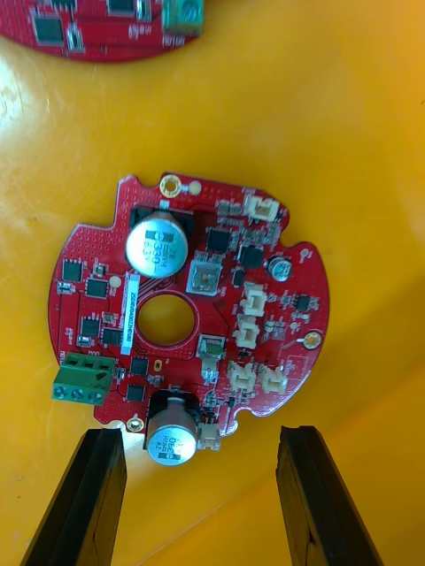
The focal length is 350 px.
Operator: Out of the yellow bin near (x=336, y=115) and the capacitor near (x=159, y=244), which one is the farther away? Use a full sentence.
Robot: Of the yellow bin near (x=336, y=115) and the capacitor near (x=159, y=244), the one farther from the camera is the yellow bin.
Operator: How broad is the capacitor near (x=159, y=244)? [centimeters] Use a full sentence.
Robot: Measured across, the capacitor near (x=159, y=244) comes to 1.6 centimeters.
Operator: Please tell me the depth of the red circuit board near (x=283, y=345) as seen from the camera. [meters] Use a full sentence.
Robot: From the viewpoint of this photo, the red circuit board near (x=283, y=345) is 0.119 meters away.
